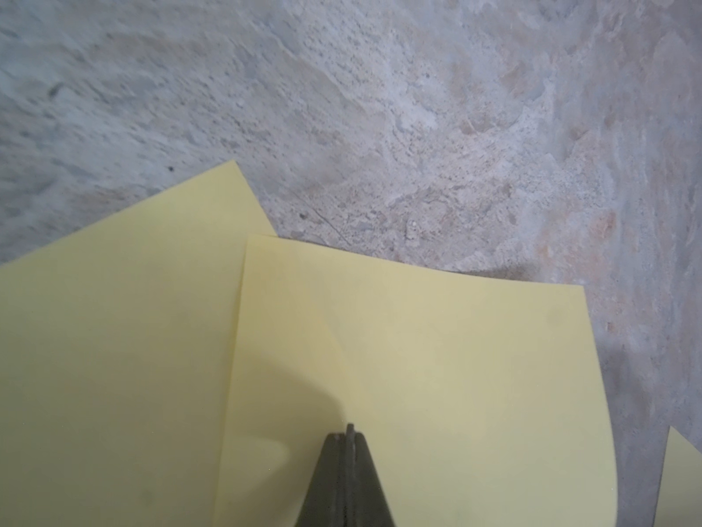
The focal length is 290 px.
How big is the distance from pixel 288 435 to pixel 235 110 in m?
0.085

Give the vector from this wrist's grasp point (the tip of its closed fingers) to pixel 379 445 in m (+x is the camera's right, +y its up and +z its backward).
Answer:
(0.010, -0.002, -0.001)

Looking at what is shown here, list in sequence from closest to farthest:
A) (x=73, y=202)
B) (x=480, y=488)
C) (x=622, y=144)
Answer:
(x=73, y=202)
(x=480, y=488)
(x=622, y=144)

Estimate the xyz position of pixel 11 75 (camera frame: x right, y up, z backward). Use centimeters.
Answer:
(-7.0, 3.6, -6.1)

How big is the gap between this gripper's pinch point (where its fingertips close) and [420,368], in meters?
0.034

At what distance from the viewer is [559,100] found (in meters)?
0.151

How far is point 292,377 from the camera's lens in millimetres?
82

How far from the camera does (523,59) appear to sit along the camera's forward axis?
139mm

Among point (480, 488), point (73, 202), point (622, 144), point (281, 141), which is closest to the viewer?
point (73, 202)

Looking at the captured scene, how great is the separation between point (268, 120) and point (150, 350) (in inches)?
2.52

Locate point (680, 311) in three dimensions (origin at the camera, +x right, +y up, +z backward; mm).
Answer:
(238, -33, -214)

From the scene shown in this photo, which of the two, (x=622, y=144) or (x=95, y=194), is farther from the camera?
(x=622, y=144)

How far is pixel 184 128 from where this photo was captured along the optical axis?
0.246 ft

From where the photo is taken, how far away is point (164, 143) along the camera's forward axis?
0.073 metres

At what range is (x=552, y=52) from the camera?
0.149 metres

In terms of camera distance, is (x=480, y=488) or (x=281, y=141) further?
(x=480, y=488)

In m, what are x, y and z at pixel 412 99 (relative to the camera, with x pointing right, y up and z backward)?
(0.022, 0.055, -0.108)

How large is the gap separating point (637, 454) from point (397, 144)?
23.3 cm

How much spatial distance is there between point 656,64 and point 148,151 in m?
0.303

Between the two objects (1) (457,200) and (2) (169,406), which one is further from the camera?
(1) (457,200)

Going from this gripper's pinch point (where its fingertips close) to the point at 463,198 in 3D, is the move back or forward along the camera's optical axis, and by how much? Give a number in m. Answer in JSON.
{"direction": "forward", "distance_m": 0.026}

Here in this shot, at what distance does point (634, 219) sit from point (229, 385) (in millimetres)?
242

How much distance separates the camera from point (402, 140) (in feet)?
0.348

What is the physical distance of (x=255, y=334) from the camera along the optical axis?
0.078 metres

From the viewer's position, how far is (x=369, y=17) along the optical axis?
3.97 inches

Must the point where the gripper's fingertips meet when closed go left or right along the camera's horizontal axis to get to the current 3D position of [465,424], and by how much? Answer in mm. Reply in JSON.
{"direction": "right", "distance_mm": 46}

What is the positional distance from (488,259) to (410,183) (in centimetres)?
4.8
